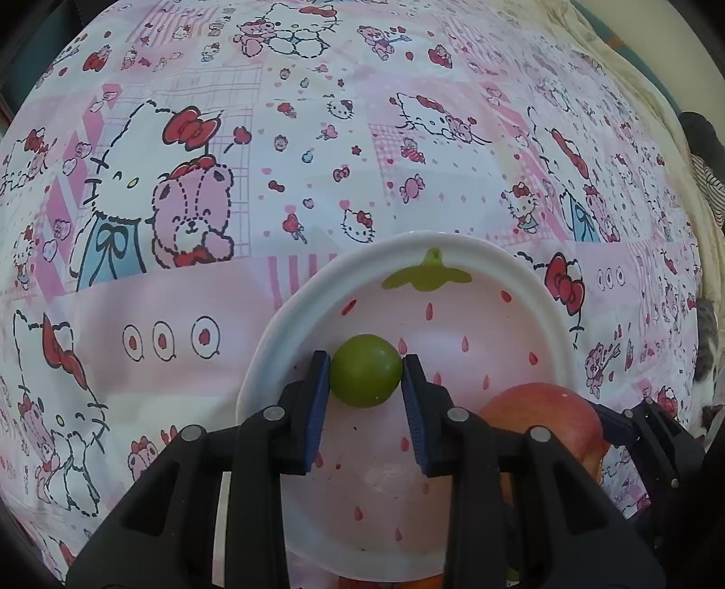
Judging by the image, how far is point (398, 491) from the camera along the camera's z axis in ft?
0.416

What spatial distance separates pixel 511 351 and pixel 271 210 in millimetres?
159

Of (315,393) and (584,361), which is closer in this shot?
(315,393)

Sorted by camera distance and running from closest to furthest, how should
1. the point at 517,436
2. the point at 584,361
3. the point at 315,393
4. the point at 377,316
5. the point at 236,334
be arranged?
the point at 517,436, the point at 315,393, the point at 236,334, the point at 377,316, the point at 584,361

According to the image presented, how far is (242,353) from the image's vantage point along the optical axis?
0.111 metres

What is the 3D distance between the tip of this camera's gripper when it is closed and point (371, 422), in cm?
3.4

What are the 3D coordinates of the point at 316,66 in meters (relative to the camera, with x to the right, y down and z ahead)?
(-0.035, -0.166, 0.155)

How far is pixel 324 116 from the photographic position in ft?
0.477

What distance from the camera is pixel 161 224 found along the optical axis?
103 millimetres

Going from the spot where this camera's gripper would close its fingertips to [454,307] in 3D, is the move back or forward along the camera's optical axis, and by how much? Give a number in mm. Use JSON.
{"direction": "forward", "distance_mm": 21}

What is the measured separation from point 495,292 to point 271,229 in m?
0.126

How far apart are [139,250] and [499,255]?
0.185 m

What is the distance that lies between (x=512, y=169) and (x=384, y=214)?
0.111 m

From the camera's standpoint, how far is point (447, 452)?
0.066 metres

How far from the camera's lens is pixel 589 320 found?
163 mm

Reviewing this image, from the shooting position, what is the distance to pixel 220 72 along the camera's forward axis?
135mm

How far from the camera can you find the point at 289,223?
0.125m

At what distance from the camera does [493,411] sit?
111 mm

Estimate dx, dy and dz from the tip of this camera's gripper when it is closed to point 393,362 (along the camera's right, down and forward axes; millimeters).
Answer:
(13, -4, -14)

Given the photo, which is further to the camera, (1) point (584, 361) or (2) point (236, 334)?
(1) point (584, 361)

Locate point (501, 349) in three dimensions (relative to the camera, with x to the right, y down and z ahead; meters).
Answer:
(0.085, 0.036, 0.154)

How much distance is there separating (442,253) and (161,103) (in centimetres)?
21.1

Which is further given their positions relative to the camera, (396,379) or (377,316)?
(377,316)

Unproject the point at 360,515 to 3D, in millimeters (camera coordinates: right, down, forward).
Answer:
(-2, 123, 117)

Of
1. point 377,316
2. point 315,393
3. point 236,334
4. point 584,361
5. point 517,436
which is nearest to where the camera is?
point 517,436

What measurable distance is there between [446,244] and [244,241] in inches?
3.82

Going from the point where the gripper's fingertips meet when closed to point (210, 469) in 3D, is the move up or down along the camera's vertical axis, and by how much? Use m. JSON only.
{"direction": "down", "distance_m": 0.018}
